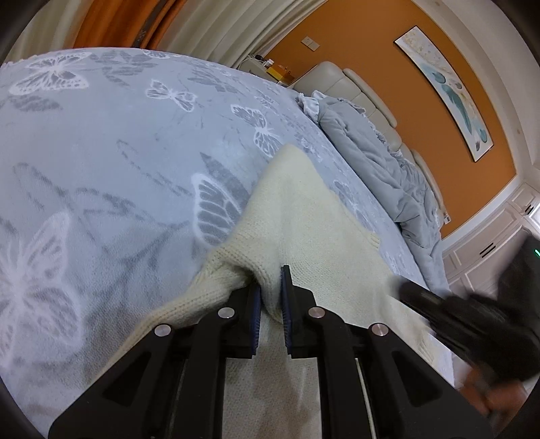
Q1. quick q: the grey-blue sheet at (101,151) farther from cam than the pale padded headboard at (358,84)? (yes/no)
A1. No.

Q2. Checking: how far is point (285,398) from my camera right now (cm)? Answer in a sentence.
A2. Point (285,398) is at a depth of 8.4 cm.

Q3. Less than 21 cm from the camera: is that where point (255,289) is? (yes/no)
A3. Yes.

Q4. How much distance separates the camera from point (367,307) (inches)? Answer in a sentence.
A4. Point (367,307) lies at roughly 8.1 in from the camera.

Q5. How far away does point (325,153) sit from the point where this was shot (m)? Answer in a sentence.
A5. In camera coordinates, point (325,153) has a depth of 0.523 m.

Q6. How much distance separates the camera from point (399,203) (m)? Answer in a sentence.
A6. Looking through the camera, point (399,203) is about 0.846 m away.

